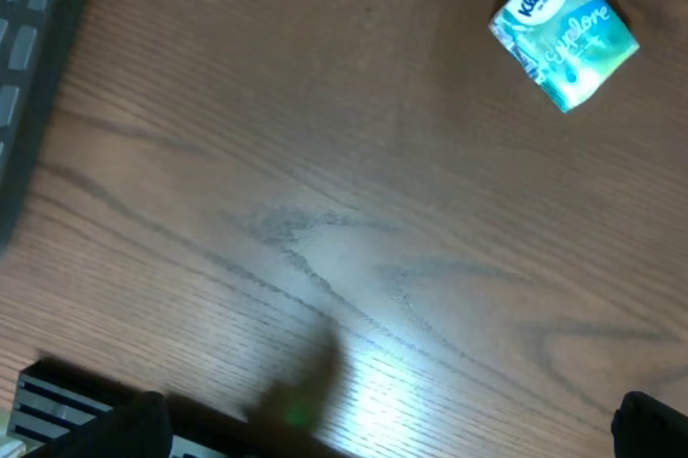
The TCP must translate sideways to align with the teal packet seen at column 569, row 40, by 11 centimetres to the right.
Along the tool axis, the teal packet seen at column 569, row 40 sits beyond the tool tip by 23 centimetres.
In the tool frame, the up-or-down offset from the tool line to the teal packet seen at column 569, row 40 is 7 centimetres up.
